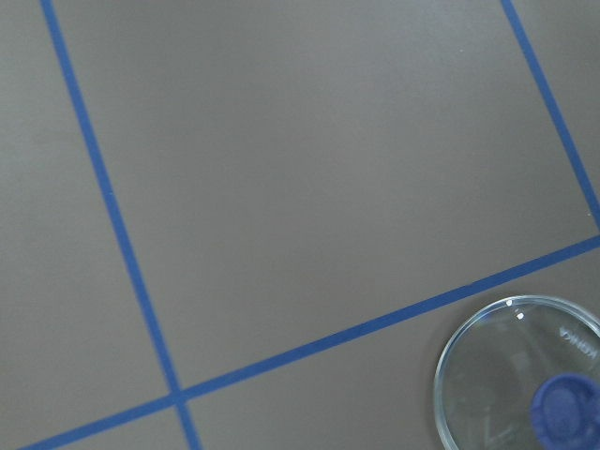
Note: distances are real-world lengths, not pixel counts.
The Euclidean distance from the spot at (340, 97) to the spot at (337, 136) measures 37 millimeters.
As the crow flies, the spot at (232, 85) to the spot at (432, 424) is 349 millimeters.
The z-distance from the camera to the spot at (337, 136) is 399 millimeters.
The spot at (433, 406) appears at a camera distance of 375 millimeters.
